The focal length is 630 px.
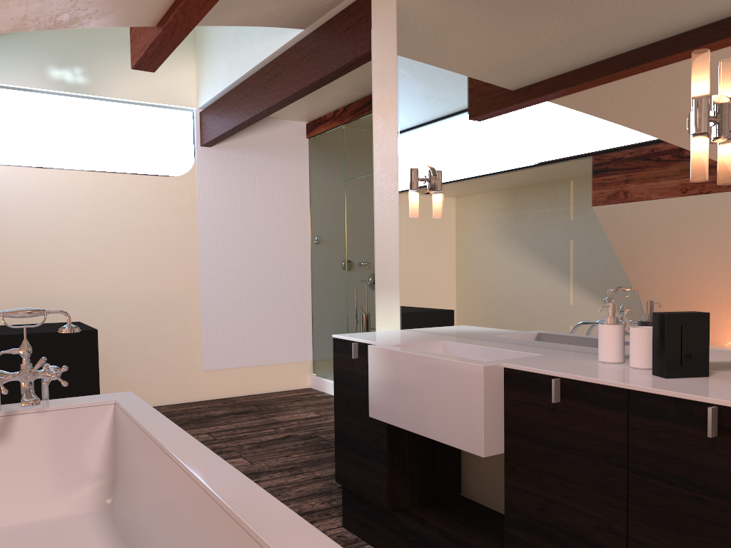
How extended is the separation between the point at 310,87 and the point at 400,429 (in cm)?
223

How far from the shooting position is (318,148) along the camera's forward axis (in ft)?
19.0

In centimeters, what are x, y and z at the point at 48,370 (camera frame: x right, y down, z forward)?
(-102, 23, 203)

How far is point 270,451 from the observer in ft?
13.0

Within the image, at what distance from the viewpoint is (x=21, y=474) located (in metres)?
2.17

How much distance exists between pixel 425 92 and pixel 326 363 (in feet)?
11.4

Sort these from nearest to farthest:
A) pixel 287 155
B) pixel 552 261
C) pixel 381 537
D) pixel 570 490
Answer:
pixel 570 490 → pixel 552 261 → pixel 381 537 → pixel 287 155

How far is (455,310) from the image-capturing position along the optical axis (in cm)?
258

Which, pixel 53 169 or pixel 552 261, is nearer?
pixel 552 261

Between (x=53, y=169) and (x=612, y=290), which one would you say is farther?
(x=53, y=169)

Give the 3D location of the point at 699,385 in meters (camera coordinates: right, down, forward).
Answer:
(0.77, 0.20, 1.46)

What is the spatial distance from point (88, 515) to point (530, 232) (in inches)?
71.9

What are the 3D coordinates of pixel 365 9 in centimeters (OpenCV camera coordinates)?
(0, -145, 316)

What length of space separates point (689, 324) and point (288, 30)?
3165mm

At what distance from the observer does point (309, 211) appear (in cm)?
598

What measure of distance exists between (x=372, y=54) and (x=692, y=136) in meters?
1.85

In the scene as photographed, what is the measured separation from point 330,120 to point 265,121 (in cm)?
62

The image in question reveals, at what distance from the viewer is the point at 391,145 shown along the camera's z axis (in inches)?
116

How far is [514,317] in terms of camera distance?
7.54 ft

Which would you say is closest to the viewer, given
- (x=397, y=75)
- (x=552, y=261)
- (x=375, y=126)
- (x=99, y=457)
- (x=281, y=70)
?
(x=552, y=261)

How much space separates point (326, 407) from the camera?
520 cm

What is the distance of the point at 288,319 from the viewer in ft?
19.3

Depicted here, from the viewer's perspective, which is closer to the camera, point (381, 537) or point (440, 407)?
point (440, 407)
